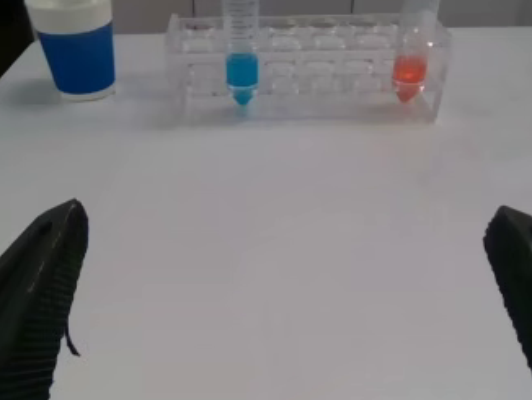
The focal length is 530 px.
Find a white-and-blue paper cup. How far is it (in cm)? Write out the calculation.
Location: (77, 31)
Endpoints: (41, 43), (111, 41)
Size in the image = sqrt((111 - 41)^2 + (43 - 41)^2) = 70 px
Real size: about 6.3 cm
Depth = focal length * real size / size in the image = 530 * 6.3 / 70 = 47.7 cm
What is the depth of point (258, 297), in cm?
31.0
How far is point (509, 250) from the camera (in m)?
0.109
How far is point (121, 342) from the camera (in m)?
0.288
